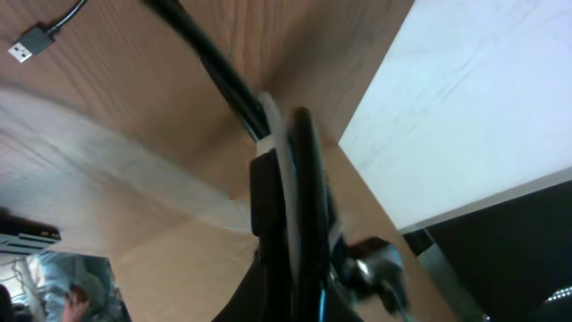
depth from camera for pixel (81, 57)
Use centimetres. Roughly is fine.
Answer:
28 cm
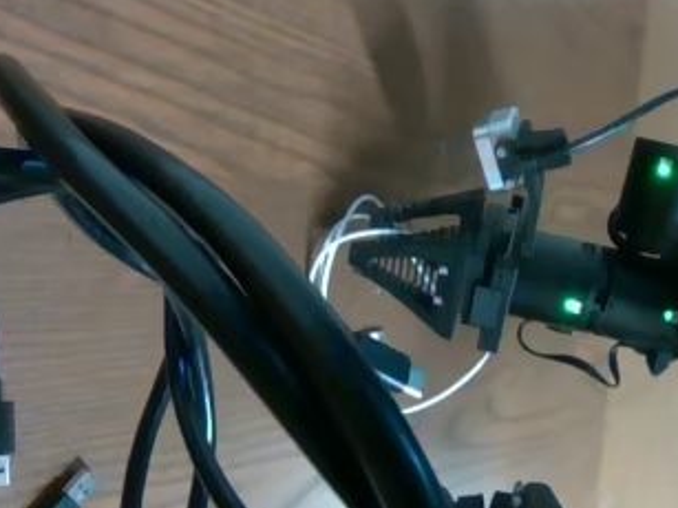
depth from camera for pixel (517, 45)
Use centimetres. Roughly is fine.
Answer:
66 cm
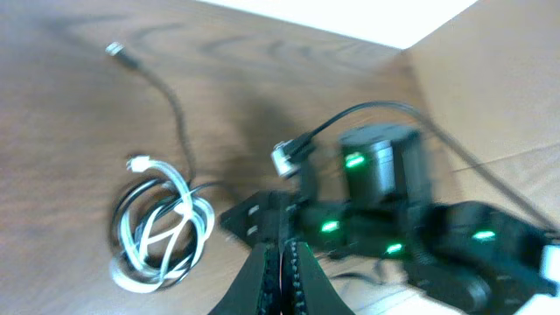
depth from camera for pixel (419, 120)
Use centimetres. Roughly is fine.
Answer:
80 cm
